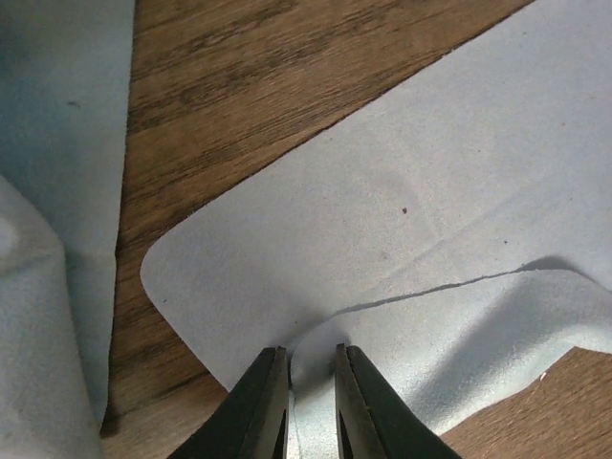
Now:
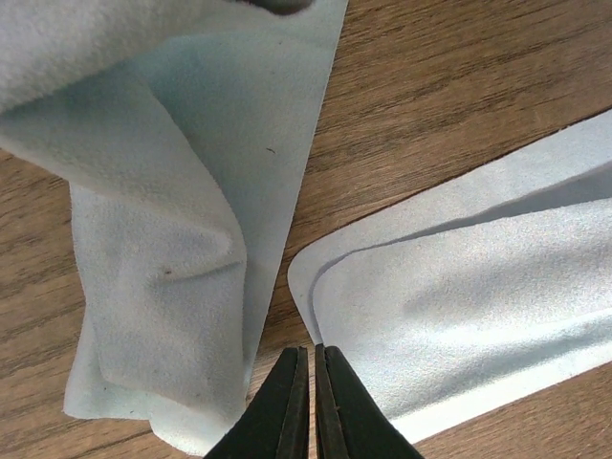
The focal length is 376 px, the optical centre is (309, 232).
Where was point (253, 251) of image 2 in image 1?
[77, 239]
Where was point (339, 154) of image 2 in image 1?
[171, 103]
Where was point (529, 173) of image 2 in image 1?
[415, 110]
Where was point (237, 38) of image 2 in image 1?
out of view
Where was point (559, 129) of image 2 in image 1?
[443, 54]
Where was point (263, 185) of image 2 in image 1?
[73, 151]
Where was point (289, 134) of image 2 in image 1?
[95, 81]
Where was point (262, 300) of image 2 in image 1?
[102, 300]
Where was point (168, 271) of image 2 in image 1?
out of view
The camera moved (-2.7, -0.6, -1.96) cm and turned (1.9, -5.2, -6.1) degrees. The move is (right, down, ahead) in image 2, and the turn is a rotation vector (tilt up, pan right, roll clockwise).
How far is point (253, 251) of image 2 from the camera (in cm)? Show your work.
In image 1: (77, 239)
Lens distortion: small
With the camera's turn undone = (77, 239) rotated by (-1.9, 5.2, 6.1) degrees = (122, 229)
Disparity in x = 122 − 253 = -131 px
Pixels from centre = 122 − 309 = -187 px
Depth = (focal length × move right − pixels from centre × move ahead) / disparity = (376 × (-2.7) − (-187) × (-1.96)) / (-131) = (-1015.2 − 366.52) / (-131) = -1381.72 / (-131) = 10.5 cm
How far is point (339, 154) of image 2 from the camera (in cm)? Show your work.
In image 1: (171, 103)
Lens distortion: small
With the camera's turn undone = (171, 103) rotated by (-1.9, 5.2, 6.1) degrees = (223, 108)
Disparity in x = 223 − 339 = -116 px
Pixels from centre = 223 − 309 = -86 px
Depth = (focal length × move right − pixels from centre × move ahead) / disparity = (376 × (-2.7) − (-86) × (-1.96)) / (-116) = (-1015.2 − 168.56) / (-116) = -1183.76 / (-116) = 10.2 cm
